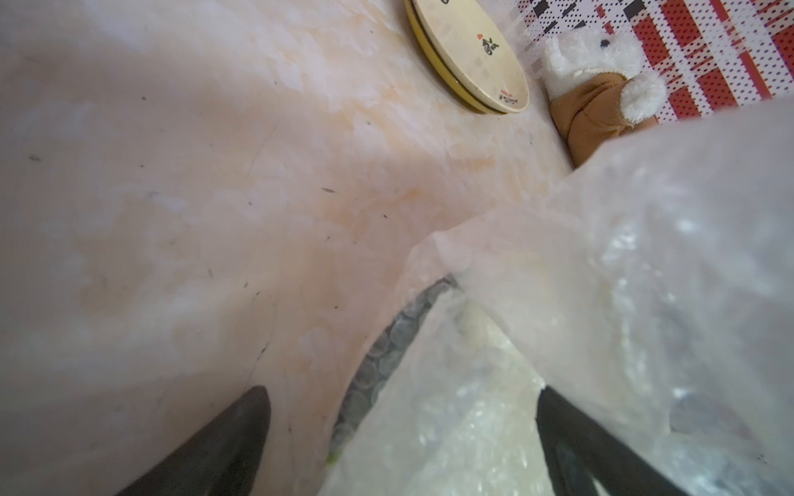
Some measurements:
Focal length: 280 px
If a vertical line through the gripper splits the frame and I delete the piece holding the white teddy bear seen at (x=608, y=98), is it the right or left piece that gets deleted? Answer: right
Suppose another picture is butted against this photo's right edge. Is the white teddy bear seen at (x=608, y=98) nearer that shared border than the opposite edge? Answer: yes
